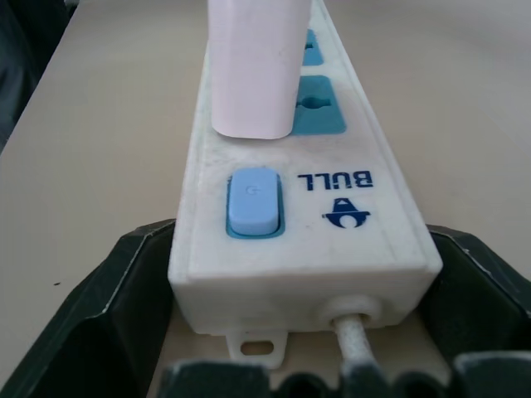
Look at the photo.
Prompt: Would it be false to say the pale blue switch is to the right of the white charger from the camera's view?
Options: yes | no
Response: yes

Prompt: Is it wrong to say that the pale blue switch sits right of the white charger from the camera's point of view?
Options: yes | no
Response: yes

Prompt: If y increases upward from the bottom of the image, is the y of the pale blue switch minus the y of the white charger negative or positive?
Options: negative | positive
Response: positive

Prompt: Reading the image line by line, starting at the top like a page of text, which of the pale blue switch or the white charger comes earlier?
Options: the pale blue switch | the white charger
Response: the pale blue switch

